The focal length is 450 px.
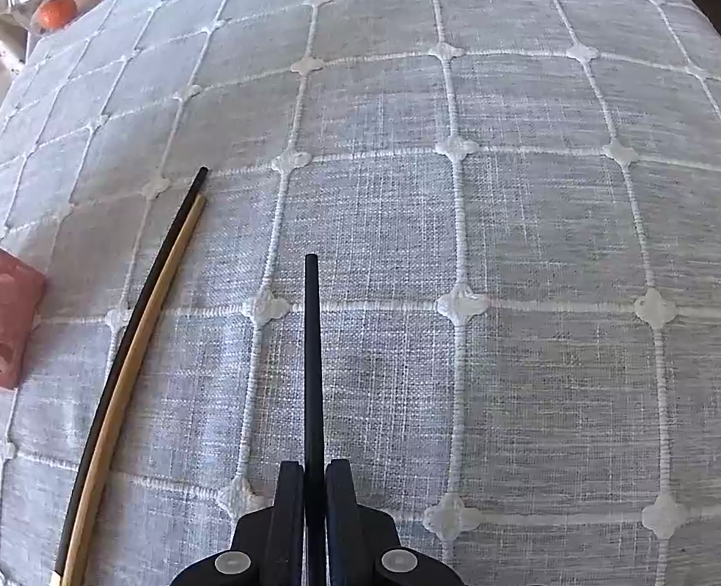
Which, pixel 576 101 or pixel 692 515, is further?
pixel 576 101

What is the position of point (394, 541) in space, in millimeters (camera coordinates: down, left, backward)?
(50, -8, -83)

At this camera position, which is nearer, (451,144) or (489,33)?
(451,144)

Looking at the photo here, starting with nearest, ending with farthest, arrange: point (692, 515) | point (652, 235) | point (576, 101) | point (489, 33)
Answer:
point (692, 515) < point (652, 235) < point (576, 101) < point (489, 33)

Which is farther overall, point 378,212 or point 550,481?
point 378,212

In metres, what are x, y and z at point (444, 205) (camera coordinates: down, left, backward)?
(-0.033, -0.032, -0.168)

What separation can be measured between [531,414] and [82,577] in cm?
18.6

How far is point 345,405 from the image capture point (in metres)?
0.14

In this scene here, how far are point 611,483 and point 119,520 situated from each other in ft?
0.59

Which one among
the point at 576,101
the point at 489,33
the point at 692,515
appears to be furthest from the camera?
the point at 489,33

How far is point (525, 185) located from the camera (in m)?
0.17

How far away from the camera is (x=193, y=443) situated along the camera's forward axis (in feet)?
0.49

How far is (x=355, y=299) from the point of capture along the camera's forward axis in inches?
6.28

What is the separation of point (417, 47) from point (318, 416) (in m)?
0.19

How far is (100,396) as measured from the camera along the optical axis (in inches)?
6.54

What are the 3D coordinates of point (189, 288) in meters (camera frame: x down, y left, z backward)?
(-0.003, 0.070, -0.177)

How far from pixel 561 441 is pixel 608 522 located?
31 mm

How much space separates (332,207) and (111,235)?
0.376 ft

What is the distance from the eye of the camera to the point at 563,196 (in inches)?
6.29

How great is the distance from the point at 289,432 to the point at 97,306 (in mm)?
114

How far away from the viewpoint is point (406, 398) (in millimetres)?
143

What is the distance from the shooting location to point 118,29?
11.73 inches

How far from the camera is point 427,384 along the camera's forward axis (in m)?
0.14
